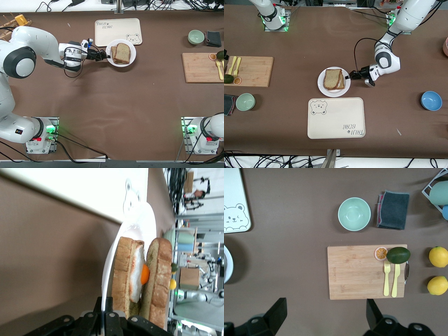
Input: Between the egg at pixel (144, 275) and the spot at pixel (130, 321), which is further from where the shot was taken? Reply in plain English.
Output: Between the spot at pixel (130, 321) and the egg at pixel (144, 275), the more distant from the lens is the egg at pixel (144, 275).
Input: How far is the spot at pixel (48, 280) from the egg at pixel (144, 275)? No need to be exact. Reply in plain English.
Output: The spot at pixel (48, 280) and the egg at pixel (144, 275) sit about 126 mm from each other.
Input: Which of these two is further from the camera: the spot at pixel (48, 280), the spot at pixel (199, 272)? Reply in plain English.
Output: Given the spot at pixel (48, 280) and the spot at pixel (199, 272), the farther one from the lens is the spot at pixel (199, 272).
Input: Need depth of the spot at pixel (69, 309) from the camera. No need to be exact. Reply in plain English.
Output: The spot at pixel (69, 309) sits 183 mm from the camera.
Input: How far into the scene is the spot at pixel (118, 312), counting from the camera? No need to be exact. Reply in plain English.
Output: The depth of the spot at pixel (118, 312) is 134 mm.
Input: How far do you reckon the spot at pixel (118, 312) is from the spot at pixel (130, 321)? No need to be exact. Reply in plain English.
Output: Taking depth into account, the spot at pixel (118, 312) and the spot at pixel (130, 321) are 29 mm apart.
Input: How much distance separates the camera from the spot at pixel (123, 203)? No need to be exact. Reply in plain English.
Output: Relative to the camera, the spot at pixel (123, 203) sits at a depth of 294 mm.
